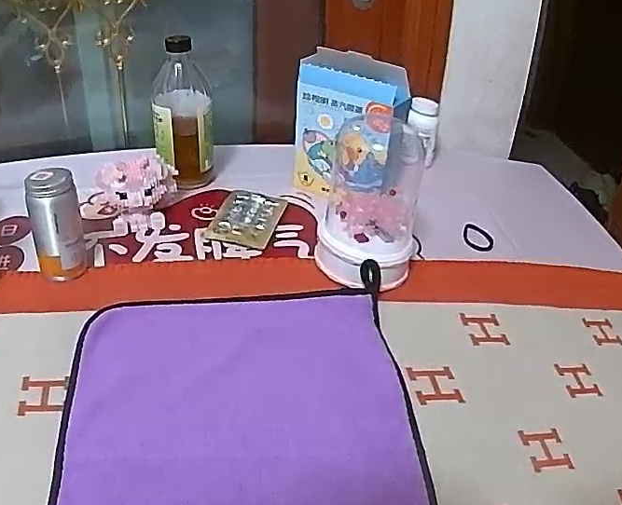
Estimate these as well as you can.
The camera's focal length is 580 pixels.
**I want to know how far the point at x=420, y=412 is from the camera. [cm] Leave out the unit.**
48.1

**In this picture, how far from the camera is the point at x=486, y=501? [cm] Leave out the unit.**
41.8

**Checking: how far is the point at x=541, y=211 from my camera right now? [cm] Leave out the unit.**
83.0

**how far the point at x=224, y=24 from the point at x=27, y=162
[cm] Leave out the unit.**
36.0

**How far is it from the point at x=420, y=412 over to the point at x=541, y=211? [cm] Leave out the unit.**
48.1

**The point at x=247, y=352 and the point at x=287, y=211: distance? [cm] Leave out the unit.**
25.5

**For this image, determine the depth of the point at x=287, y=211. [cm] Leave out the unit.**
71.2

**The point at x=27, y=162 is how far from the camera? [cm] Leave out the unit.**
78.3

